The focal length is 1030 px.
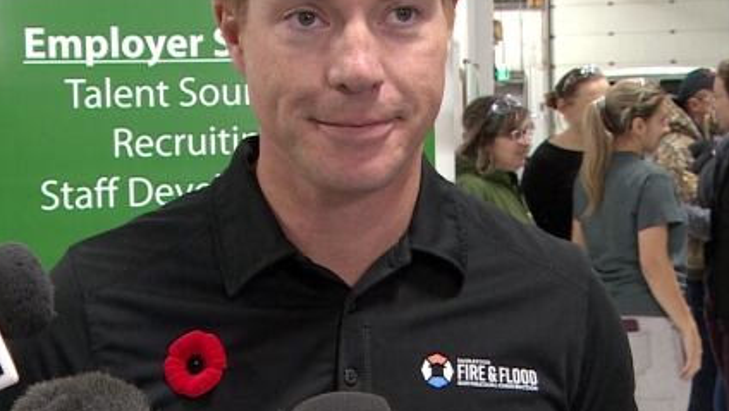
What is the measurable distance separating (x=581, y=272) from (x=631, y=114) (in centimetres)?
238

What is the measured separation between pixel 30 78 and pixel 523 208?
2.35 m

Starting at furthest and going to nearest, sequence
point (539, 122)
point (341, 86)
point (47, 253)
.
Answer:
1. point (539, 122)
2. point (47, 253)
3. point (341, 86)

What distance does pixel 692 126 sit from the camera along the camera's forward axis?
472cm

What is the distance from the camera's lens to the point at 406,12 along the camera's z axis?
1.05m

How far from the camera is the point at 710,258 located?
3731mm

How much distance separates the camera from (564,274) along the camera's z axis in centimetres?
119

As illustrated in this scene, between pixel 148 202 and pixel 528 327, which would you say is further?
pixel 148 202

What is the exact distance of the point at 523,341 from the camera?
1.12 meters

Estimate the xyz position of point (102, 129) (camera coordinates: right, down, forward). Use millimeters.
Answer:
(-482, -139, 1869)

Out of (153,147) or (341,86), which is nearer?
(341,86)

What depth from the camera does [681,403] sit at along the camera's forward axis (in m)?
3.54

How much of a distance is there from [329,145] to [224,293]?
0.20 meters

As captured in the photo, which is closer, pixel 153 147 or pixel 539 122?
pixel 153 147

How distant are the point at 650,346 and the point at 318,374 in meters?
2.65

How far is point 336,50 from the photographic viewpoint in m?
1.02

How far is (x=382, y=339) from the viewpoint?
107cm

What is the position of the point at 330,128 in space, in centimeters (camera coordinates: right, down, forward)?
(-3, -8, 103)

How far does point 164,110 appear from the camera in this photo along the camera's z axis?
75.0 inches

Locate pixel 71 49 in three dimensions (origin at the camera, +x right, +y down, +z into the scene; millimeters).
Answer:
(-533, -284, 1840)

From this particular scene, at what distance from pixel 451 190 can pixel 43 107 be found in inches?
36.2

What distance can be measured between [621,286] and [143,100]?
2083 mm

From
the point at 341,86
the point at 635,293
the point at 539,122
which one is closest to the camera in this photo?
the point at 341,86
